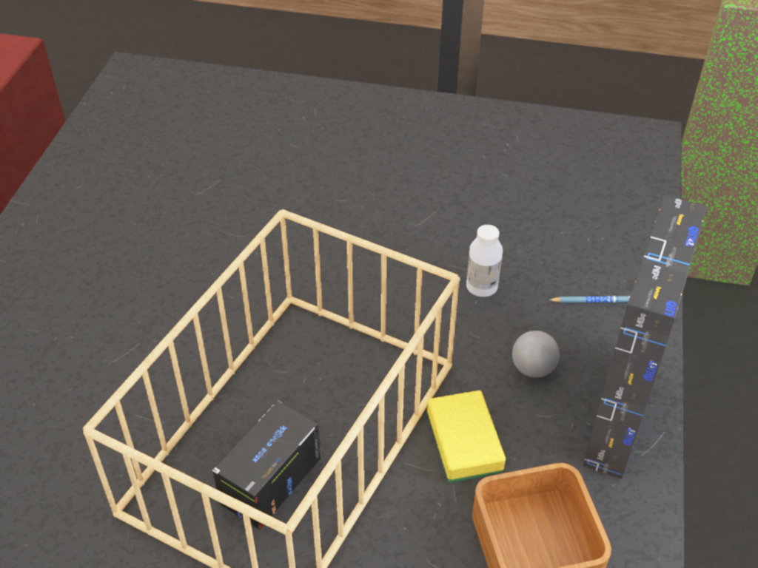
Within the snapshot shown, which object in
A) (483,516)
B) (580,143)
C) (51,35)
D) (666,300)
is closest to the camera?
(666,300)

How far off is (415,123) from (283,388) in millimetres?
627

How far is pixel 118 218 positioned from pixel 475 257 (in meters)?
0.583

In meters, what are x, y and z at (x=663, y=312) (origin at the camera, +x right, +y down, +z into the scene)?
(0.297, 0.030, 1.033)

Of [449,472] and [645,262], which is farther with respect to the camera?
[449,472]

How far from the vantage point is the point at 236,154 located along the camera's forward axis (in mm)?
1694

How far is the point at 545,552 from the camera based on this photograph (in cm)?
117.3

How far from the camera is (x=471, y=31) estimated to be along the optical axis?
2.735 m

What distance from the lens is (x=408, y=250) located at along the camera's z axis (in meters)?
1.533

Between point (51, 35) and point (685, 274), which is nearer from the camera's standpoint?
point (685, 274)

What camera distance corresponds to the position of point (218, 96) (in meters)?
1.811

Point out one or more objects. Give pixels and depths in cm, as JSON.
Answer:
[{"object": "sponge", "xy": [465, 436], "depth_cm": 125.5}]

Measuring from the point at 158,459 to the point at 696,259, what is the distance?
1.871 m

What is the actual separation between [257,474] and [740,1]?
162.9 centimetres

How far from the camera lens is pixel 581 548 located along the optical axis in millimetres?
1177

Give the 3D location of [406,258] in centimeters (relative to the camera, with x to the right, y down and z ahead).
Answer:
(3.5, -3.3, 126.5)

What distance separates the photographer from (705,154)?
8.050ft

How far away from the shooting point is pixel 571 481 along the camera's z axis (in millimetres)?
1205
